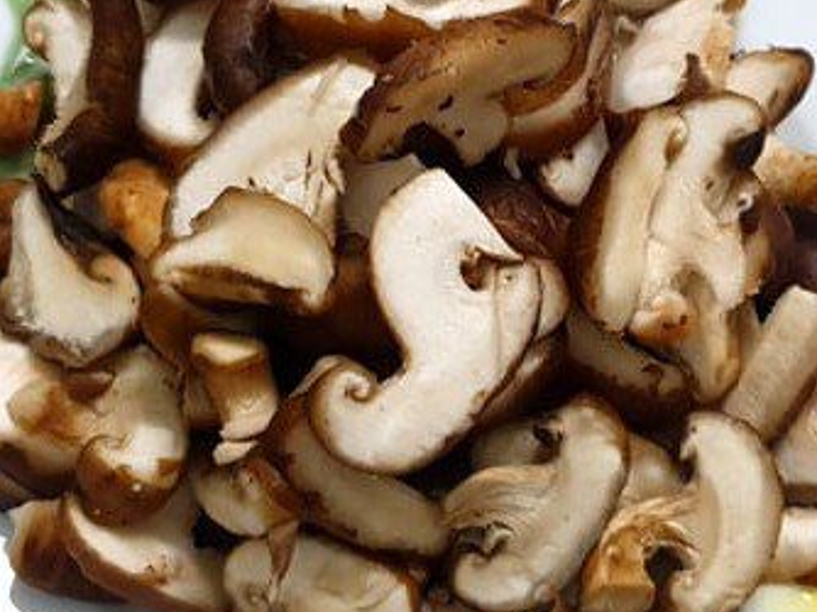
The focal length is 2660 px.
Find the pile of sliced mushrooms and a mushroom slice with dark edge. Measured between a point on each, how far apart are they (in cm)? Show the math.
Pile of sliced mushrooms: at (399, 307), depth ~ 46.0 cm
Mushroom slice with dark edge: at (431, 329), depth ~ 45.9 cm
Gap in the image plane ~ 0.7 cm
Depth gap = 46.0 - 45.9 = 0.1 cm
Total distance = sqrt(gap in the image plane**2 + depth gap**2) = sqrt(0.7**2 + 0.1**2) = 0.7 cm
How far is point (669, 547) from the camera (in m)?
0.470
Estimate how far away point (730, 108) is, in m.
0.480
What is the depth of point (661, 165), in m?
0.476
